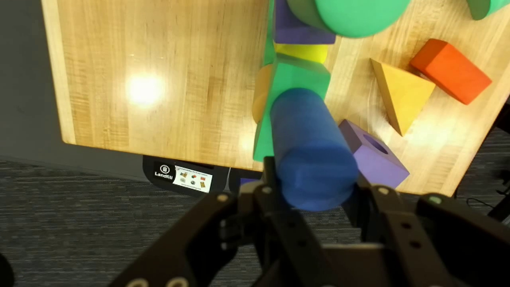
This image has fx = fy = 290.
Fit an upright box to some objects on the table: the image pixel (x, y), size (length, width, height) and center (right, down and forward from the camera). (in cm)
- red rectangular block: [438, 60]; [8.0, 3.9, 4.1]; [22.9, -8.8, 35.1] cm
- yellow triangular block: [405, 94]; [7.4, 6.8, 4.1]; [16.6, -6.1, 36.7] cm

